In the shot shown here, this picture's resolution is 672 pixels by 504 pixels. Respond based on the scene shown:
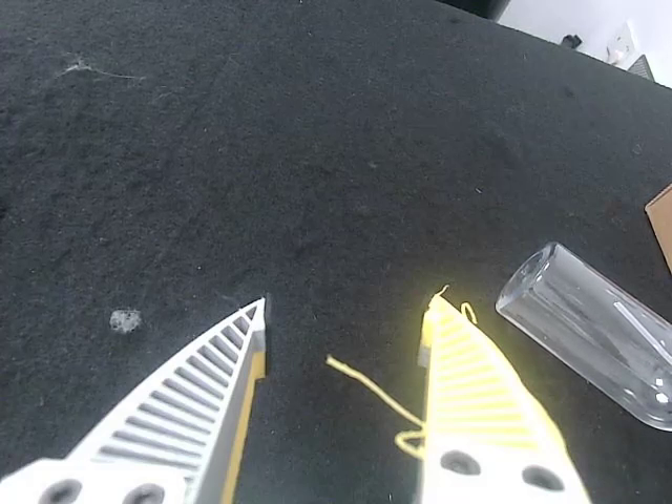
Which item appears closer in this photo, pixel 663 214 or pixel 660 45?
pixel 663 214

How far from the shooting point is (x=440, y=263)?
0.25m

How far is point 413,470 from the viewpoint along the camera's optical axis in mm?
188

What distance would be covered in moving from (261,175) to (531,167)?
6.82 inches

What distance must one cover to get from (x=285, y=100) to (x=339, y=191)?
7.2cm

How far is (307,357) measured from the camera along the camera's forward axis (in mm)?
200

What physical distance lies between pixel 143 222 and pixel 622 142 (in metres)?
0.33

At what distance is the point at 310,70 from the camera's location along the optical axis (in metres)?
0.30

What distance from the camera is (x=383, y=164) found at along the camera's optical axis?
0.887 ft

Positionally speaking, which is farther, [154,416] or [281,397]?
[281,397]

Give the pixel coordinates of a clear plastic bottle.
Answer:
(593, 331)

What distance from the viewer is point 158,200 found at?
0.22 meters

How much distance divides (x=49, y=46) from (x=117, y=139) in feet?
0.26

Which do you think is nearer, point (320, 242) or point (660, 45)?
point (320, 242)

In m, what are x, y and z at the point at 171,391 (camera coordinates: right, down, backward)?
(-0.030, 0.029, -0.094)

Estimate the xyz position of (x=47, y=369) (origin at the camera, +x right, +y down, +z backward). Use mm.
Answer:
(-102, 46, -178)

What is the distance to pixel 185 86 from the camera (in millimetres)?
270

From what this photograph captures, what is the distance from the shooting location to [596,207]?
0.30 metres
